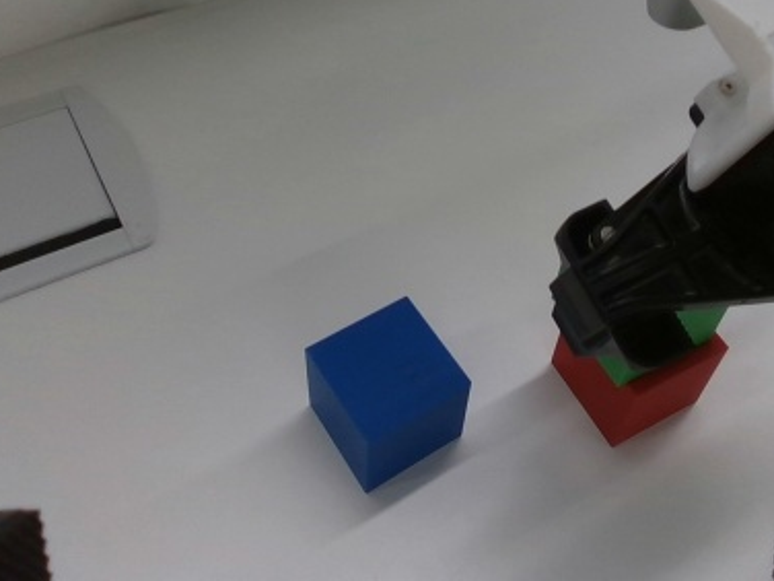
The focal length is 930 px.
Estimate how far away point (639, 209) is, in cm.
29.4
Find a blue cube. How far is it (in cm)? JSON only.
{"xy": [390, 384], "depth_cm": 36.1}
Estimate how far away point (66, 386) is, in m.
0.415
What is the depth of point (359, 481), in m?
0.386
